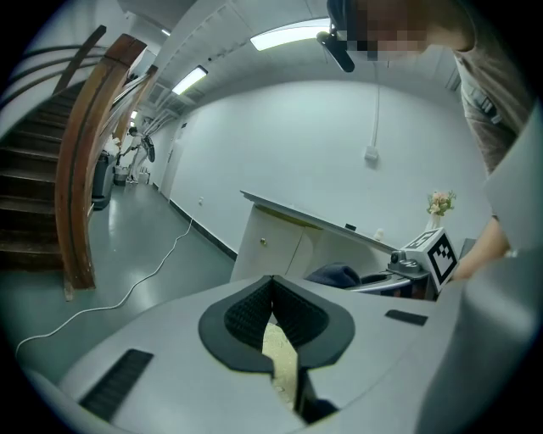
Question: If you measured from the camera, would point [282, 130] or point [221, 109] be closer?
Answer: Point [282, 130] is the nearer one.

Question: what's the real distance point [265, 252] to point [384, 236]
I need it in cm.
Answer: That's roughly 83.2 centimeters.

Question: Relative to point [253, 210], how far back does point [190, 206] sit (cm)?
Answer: Just about 121.0 centimeters.

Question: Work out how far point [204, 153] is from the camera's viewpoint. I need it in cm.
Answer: The camera is 174.9 centimeters from point [204, 153].

